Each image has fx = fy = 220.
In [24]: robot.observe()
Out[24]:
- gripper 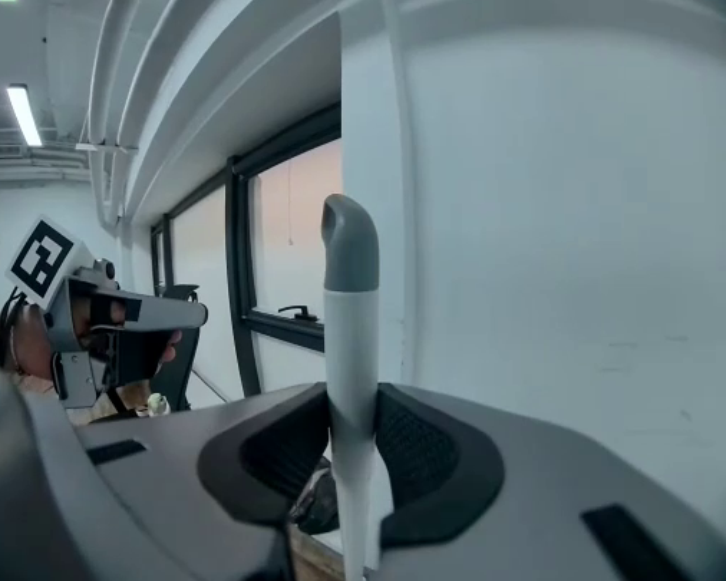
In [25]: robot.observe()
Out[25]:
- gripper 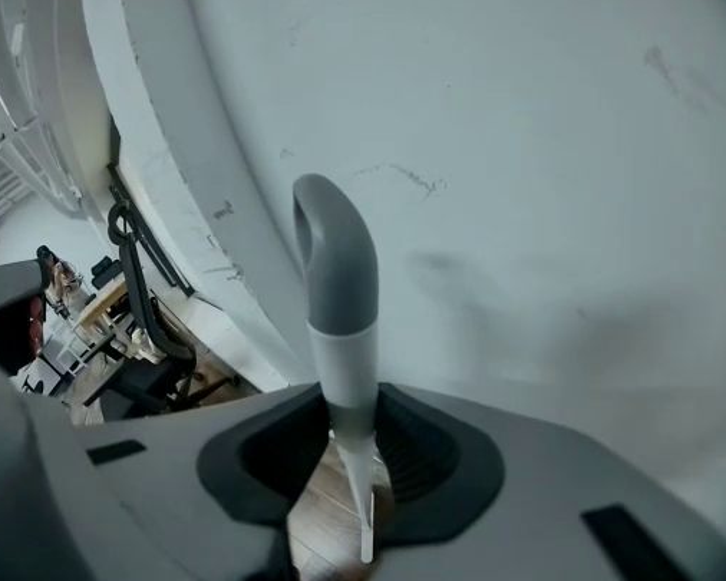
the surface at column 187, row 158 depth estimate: 3.4 in
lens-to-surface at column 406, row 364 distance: 7.1 in
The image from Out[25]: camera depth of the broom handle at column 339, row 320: 2.5 in
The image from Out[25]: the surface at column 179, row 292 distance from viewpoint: 90.5 in
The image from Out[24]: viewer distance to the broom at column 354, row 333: 3.5 in
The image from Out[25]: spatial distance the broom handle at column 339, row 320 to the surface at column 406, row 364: 5.4 in
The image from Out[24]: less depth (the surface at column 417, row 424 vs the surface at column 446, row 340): The surface at column 417, row 424
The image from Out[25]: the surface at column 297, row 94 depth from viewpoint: 2.9 in
